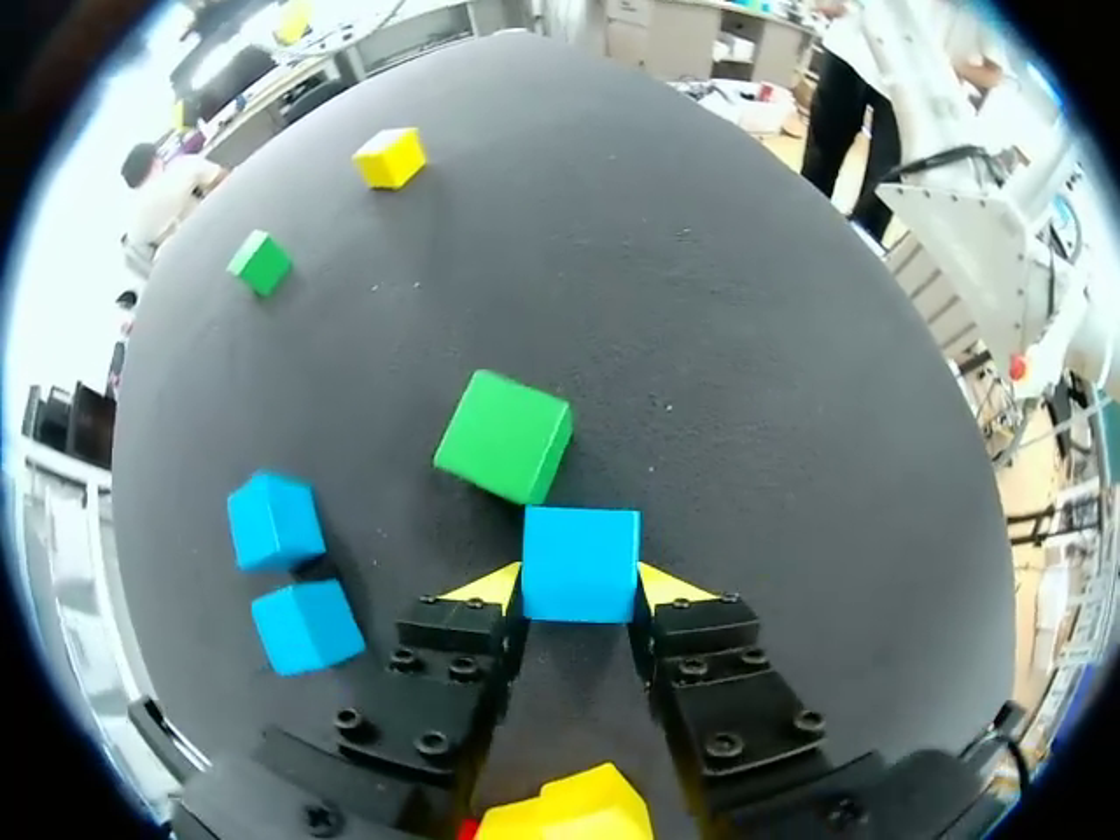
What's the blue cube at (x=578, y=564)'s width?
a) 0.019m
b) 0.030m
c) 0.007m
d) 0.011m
b
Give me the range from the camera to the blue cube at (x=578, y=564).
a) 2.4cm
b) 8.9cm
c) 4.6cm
b
